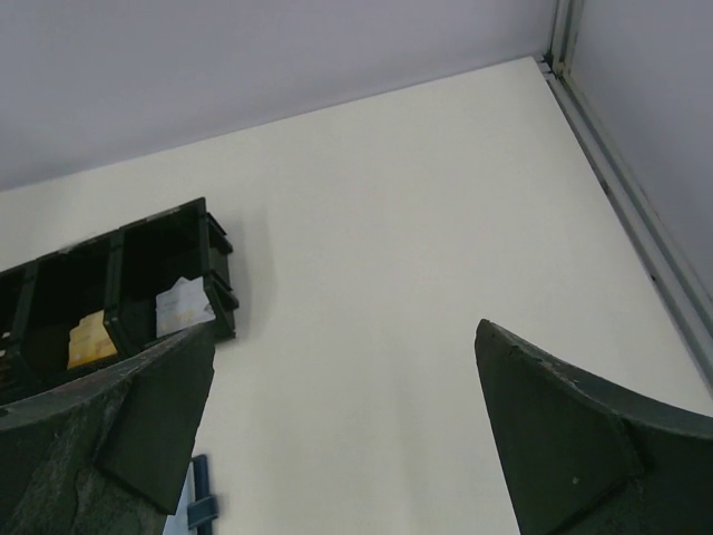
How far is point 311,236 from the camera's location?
0.576 meters

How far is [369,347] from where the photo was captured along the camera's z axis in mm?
474

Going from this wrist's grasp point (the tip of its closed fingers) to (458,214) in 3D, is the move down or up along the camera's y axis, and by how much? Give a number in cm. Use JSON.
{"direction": "up", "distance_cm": 9.0}

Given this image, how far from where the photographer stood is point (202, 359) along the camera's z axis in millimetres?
134

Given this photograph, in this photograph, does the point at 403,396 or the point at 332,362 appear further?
the point at 332,362

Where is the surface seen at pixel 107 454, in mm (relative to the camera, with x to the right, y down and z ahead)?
(-47, 35, 82)

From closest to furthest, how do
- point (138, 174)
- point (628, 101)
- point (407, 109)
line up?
point (628, 101)
point (407, 109)
point (138, 174)

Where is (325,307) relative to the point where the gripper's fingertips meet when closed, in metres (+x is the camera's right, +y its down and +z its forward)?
(-0.032, 0.022, 0.364)

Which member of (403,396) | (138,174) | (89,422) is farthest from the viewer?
(138,174)

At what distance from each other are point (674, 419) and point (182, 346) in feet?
0.365

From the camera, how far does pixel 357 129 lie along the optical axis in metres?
0.667

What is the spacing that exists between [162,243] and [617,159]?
587mm

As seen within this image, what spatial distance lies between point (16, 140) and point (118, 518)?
0.868m

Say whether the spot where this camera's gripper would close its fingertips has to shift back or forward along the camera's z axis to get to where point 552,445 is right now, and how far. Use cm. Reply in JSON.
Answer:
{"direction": "back", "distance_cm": 5.5}

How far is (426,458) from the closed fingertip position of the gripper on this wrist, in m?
0.304

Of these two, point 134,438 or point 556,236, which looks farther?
point 556,236

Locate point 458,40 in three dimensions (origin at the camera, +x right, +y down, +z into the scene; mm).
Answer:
(154, -349, 656)

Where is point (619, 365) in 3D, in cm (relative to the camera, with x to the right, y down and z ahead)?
(24.8, 8.8, 40.6)

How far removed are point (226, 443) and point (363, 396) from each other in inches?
5.99

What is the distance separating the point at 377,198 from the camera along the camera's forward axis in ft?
1.921

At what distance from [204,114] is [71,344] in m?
0.406

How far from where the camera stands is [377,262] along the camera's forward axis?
530 mm

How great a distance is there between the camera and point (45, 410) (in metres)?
0.074

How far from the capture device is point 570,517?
8.6 centimetres

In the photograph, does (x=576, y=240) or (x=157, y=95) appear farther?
(x=157, y=95)

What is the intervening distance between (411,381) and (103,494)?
15.11 inches

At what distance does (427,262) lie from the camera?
0.514 metres
